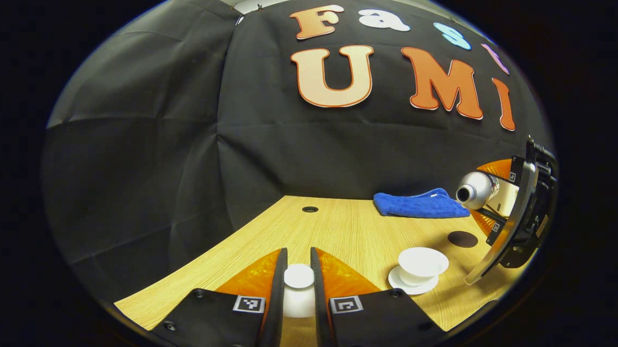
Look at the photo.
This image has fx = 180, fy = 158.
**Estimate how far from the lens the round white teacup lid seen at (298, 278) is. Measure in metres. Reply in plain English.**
Somewhere near 0.093 m.

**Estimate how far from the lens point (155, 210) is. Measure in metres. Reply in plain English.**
Somewhere near 0.339 m.

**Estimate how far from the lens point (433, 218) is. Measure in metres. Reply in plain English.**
Somewhere near 0.437 m.

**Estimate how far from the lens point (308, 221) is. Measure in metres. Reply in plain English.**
Somewhere near 0.488 m.

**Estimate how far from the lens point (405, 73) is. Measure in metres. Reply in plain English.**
Somewhere near 0.477 m.

